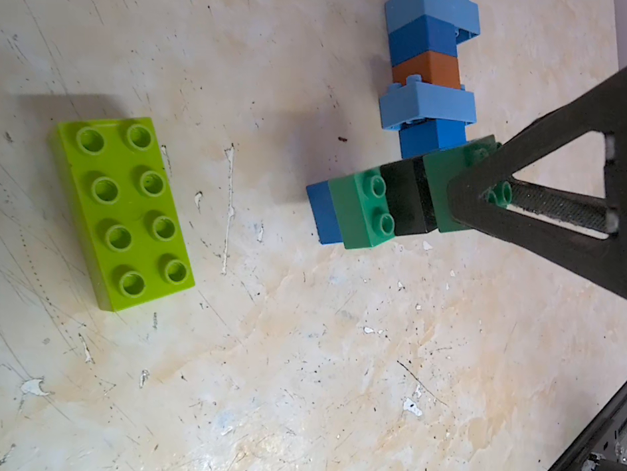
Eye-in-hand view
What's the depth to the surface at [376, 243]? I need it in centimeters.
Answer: Roughly 20 cm from the viewpoint.
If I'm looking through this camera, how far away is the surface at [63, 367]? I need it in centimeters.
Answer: 17 cm, roughly.
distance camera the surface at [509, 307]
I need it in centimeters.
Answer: Roughly 37 cm.
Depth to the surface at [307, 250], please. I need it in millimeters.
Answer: The camera is 245 mm from the surface at [307, 250].
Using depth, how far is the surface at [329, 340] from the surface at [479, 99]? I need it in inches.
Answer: They're about 9 in apart.
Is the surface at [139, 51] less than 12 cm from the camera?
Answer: No.
